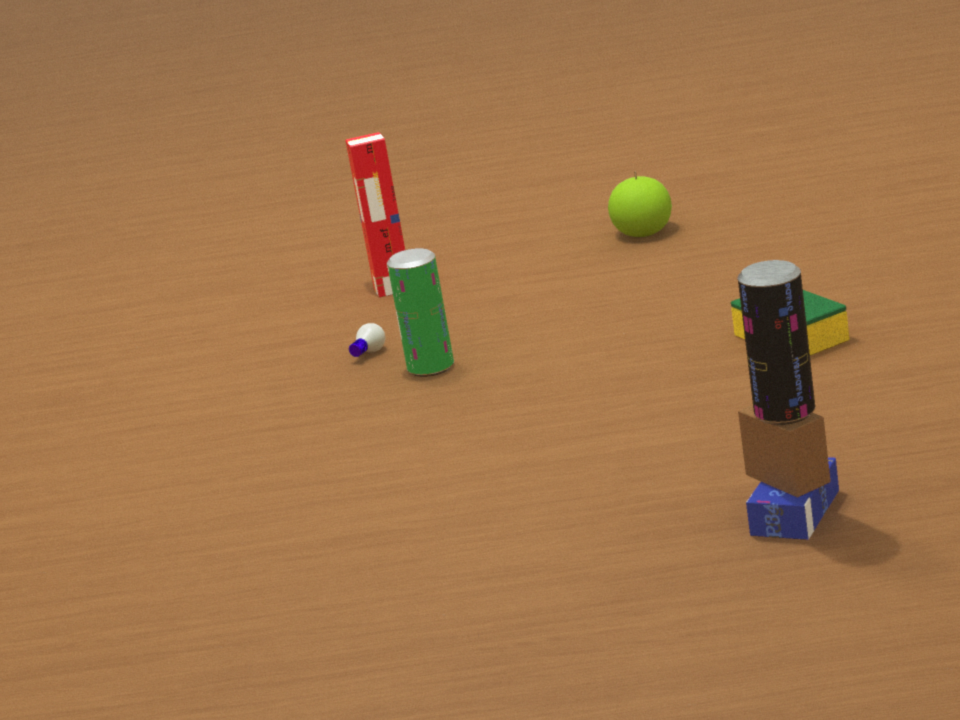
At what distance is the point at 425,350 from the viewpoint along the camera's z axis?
7.242 feet

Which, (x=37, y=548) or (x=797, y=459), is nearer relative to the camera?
(x=797, y=459)

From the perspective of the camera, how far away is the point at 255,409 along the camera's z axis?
2.22 meters

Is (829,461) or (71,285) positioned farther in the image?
(71,285)

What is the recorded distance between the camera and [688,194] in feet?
8.75

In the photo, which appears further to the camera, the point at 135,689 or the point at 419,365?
the point at 419,365

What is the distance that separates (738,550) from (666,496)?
0.13 metres

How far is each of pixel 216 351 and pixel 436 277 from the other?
35.0cm

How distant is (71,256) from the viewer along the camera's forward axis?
2857mm

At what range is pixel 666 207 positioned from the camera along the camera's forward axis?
8.236 ft

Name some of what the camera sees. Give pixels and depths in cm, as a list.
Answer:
- can (776,342): 169.7 cm
- bulb (367,340): 229.5 cm

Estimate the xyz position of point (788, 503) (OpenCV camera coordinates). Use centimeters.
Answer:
(26.5, 12.3, 173.4)

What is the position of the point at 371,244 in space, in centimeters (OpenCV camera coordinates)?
(-13.2, -14.1, 246.2)

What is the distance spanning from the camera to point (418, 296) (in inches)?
85.98

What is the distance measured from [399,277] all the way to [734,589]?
64.6cm

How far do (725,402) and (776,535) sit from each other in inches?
11.91

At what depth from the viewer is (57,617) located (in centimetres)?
183.1

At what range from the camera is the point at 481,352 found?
2.27 meters
